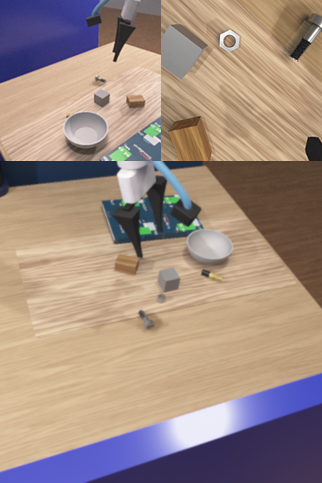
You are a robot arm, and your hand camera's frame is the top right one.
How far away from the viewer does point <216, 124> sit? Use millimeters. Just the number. 258
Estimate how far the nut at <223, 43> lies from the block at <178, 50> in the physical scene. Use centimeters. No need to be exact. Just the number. 5
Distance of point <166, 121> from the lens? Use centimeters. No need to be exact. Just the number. 26
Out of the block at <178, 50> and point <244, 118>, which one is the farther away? point <244, 118>
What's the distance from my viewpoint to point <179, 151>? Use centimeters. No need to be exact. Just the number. 24
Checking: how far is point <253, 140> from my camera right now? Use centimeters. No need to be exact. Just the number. 26
